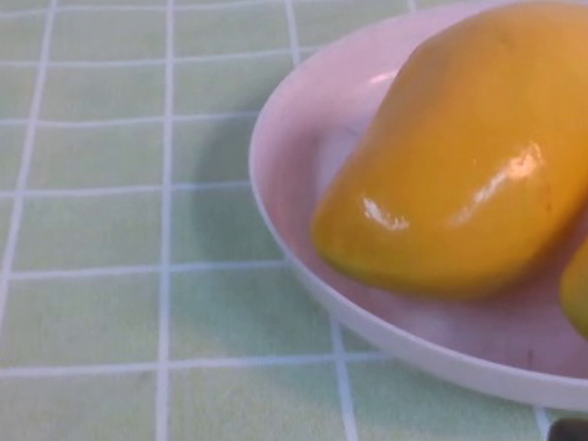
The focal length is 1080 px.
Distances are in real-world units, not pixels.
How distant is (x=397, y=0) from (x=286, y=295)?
181 mm

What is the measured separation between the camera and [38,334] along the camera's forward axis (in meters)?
0.30

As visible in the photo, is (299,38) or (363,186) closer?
(363,186)

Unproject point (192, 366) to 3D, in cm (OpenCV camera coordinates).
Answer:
(-2.8, 4.0, 29.4)

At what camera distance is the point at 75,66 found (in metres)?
0.41

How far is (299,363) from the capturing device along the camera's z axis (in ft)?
0.97

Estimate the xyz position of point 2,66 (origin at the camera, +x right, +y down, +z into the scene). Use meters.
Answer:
(-0.113, -0.060, 0.416)

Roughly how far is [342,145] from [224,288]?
7.8 cm

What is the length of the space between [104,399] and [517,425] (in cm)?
10.8

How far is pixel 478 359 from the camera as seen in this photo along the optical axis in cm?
26.7

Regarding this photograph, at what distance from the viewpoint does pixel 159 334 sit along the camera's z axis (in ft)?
1.00

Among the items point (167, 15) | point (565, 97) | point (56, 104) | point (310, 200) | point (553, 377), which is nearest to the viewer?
point (553, 377)

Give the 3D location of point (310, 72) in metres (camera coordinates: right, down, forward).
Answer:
(0.005, -0.051, 0.374)

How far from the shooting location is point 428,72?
0.31 metres

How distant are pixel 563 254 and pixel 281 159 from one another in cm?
9.4

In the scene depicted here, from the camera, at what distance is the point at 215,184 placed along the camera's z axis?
14.05 inches

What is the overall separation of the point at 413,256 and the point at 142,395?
8.1 cm

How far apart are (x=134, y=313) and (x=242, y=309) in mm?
31

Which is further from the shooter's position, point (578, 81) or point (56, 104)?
point (56, 104)

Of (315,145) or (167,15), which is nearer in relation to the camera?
(315,145)

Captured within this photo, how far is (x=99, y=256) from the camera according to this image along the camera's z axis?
1.080 feet

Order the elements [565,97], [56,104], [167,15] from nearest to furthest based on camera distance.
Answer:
[565,97]
[56,104]
[167,15]

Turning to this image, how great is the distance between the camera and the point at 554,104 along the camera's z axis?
293mm
